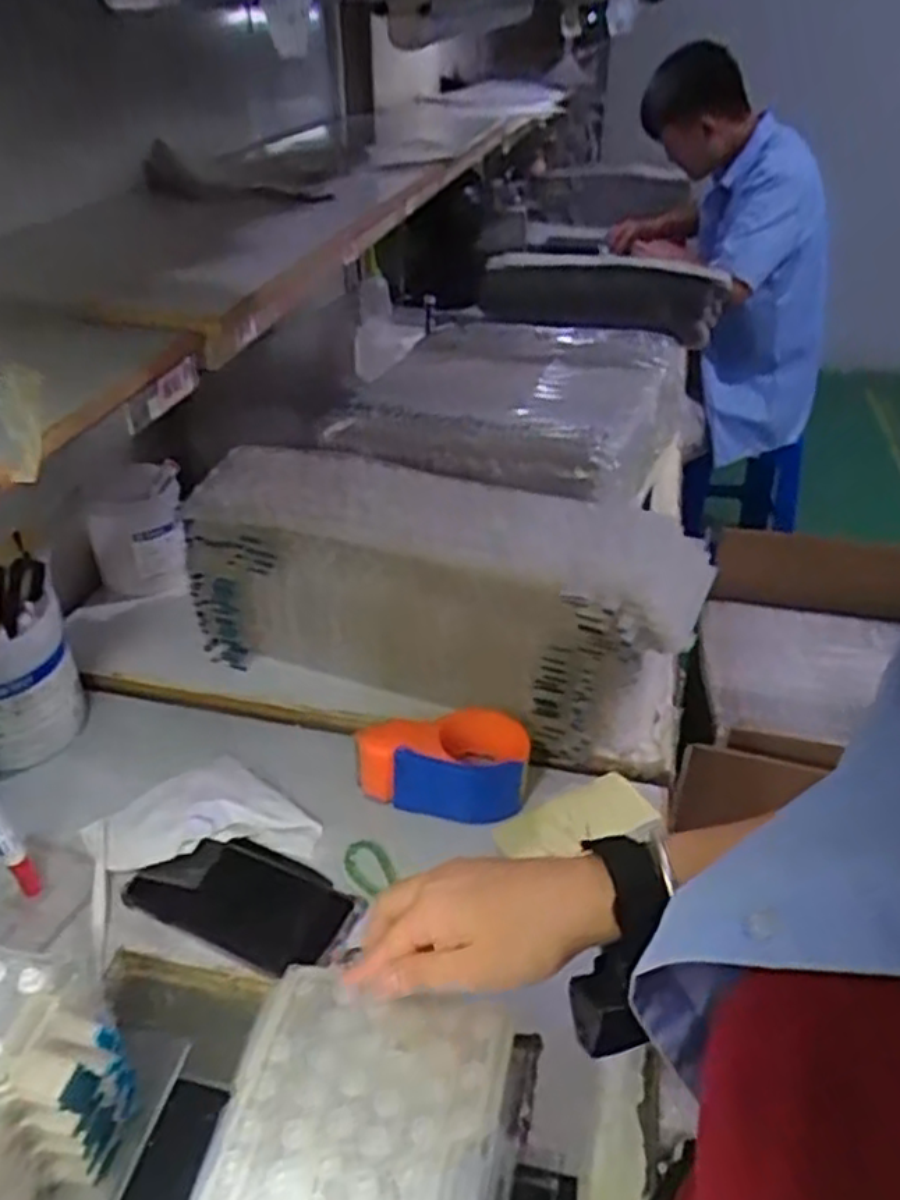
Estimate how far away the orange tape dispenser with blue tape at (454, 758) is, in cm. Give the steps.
Edge pixels: (356, 758), (530, 758)
Actual span: about 14.5 cm
Span in the image = 530 - 356 = 174 px
Focal length: about 890 px
Distance from the camera = focal length * actual span / span in the image = 890 * 14.5 / 174 = 74.2 cm
